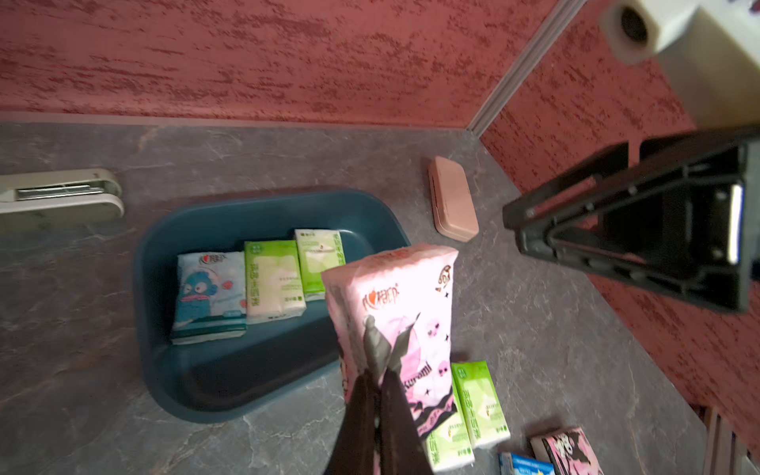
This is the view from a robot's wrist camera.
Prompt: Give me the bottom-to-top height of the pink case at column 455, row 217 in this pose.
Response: 3.1 centimetres.

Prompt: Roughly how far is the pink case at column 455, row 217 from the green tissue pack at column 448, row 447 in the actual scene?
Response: 29.0 centimetres.

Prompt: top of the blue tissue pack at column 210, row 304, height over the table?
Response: 3.6 centimetres.

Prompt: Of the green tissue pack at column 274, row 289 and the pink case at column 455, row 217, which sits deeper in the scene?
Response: The pink case.

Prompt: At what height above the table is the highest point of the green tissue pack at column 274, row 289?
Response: 3.4 centimetres.

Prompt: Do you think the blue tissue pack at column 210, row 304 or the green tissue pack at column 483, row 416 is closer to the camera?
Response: The blue tissue pack.

